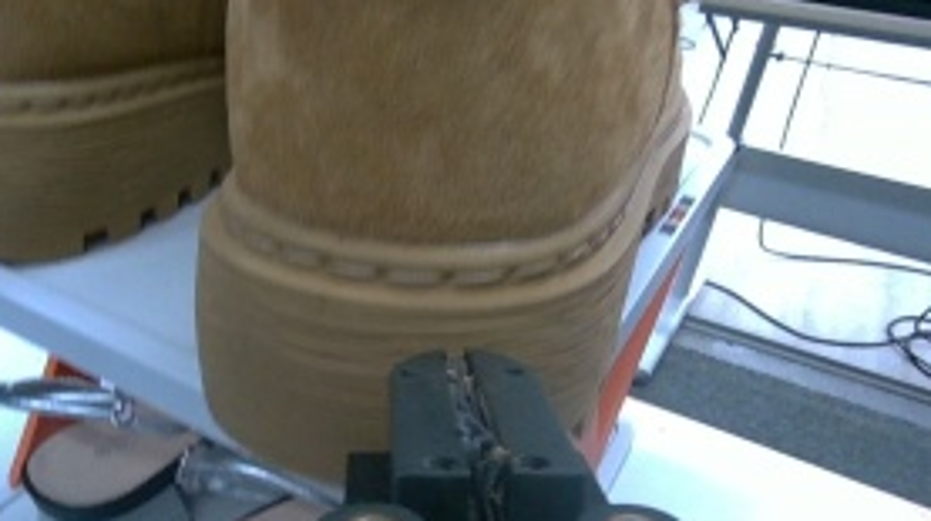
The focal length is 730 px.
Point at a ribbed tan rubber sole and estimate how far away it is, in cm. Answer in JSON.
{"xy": [8, 173], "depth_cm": 18.6}
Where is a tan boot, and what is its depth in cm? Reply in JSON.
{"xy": [458, 112], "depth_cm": 11.9}
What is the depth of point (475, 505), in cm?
8.1
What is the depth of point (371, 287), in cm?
11.4
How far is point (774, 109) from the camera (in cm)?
165.8
